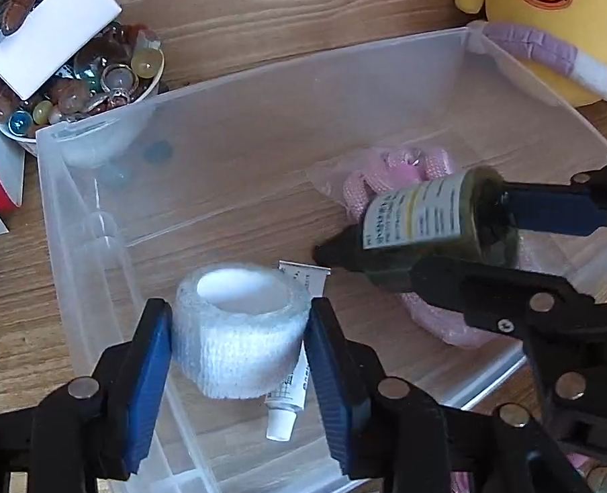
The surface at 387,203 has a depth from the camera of 15.8 cm.
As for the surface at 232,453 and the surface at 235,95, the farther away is the surface at 235,95.
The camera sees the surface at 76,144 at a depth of 14.8 cm.
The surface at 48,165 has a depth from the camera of 13.1 cm.
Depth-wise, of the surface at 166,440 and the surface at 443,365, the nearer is the surface at 166,440.
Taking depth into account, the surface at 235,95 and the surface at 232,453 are 15.6 cm apart.
